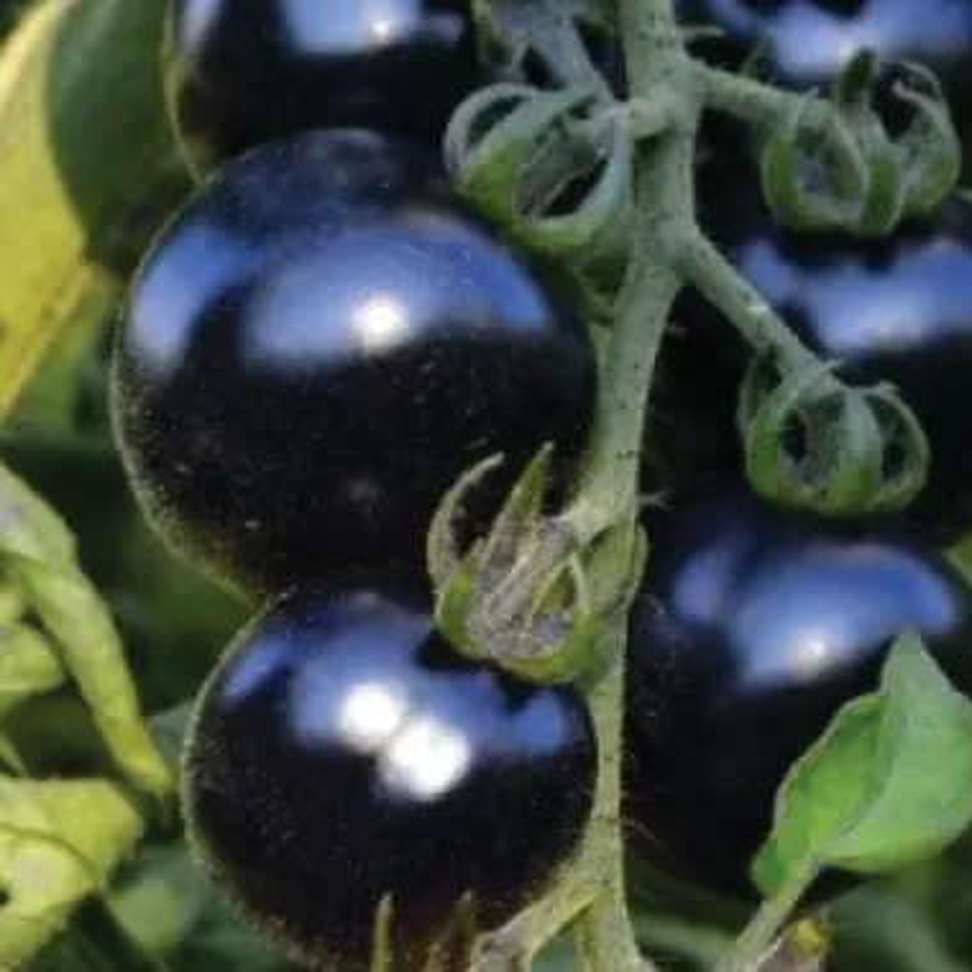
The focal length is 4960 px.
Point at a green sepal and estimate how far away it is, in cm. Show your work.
Location: (832, 438)
Edge pixels: (740, 410), (924, 477)
Size in pixels = √((924 − 740)² + (477 − 410)²) = 196 px
Physical size ≈ 1.7 cm
Depth = focal length × physical size / size in pixels = 4960 × 1.7 / 196 = 43.0 cm
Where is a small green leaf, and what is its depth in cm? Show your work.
Location: (883, 778)
Edge pixels: (768, 893), (965, 697)
Size in pixels = √((965 − 768)² + (893 − 697)²) = 278 px
Physical size ≈ 2.2 cm
Depth = focal length × physical size / size in pixels = 4960 × 2.2 / 278 = 39.3 cm
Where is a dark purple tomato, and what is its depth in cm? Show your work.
Location: (333, 361)
Edge pixels: (124, 448), (553, 274)
Size in pixels = √((553 − 124)² + (448 − 274)²) = 463 px
Physical size ≈ 3.8 cm
Depth = focal length × physical size / size in pixels = 4960 × 3.8 / 463 = 40.7 cm
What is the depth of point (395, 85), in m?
0.431
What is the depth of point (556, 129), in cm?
40.9
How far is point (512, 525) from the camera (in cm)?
39.2
